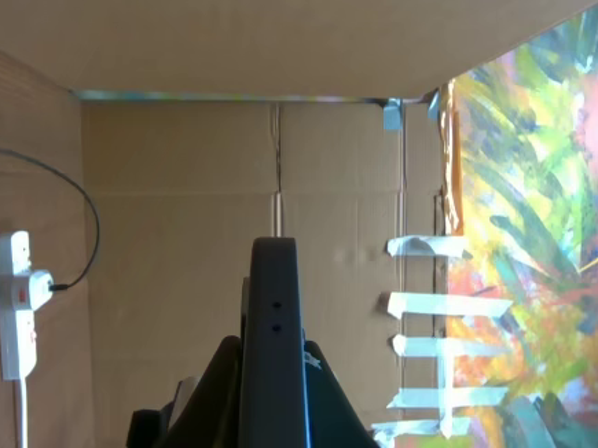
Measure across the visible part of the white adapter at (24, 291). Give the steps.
True size: about 20.5 cm
Endpoints: (20, 231), (30, 371)
Size in pixels = sqrt((30 - 20)^2 + (371 - 231)^2) = 140 px
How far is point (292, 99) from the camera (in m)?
1.03
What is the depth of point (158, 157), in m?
1.00
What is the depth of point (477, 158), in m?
1.09
